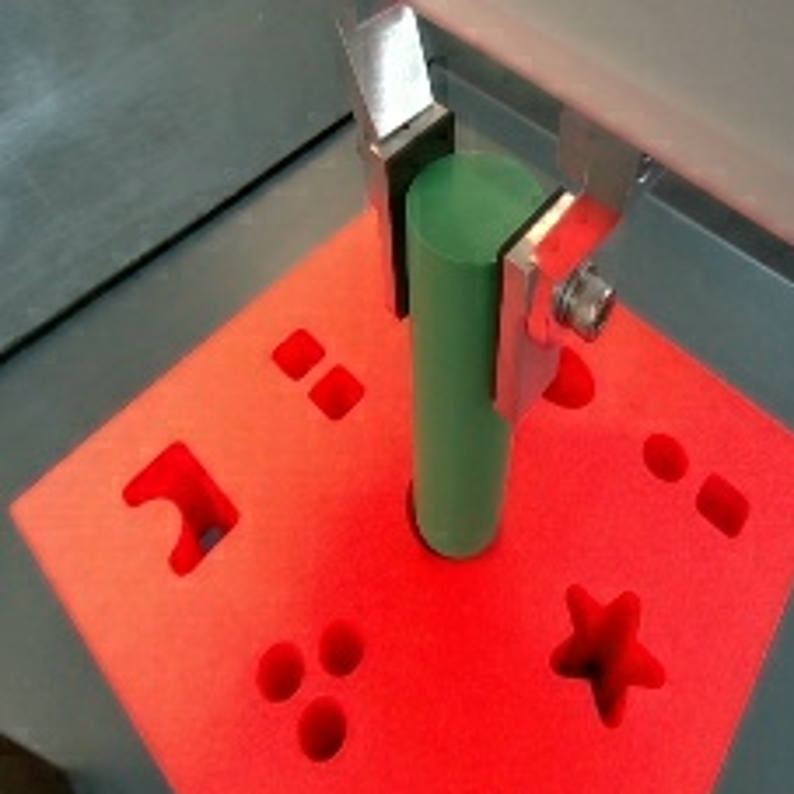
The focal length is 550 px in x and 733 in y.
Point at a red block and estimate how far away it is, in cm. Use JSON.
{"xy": [327, 697], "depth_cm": 17.2}
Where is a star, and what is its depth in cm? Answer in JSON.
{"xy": [603, 652], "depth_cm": 20.8}
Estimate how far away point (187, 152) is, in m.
0.34
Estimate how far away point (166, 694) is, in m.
0.17
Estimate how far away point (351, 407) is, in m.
0.24
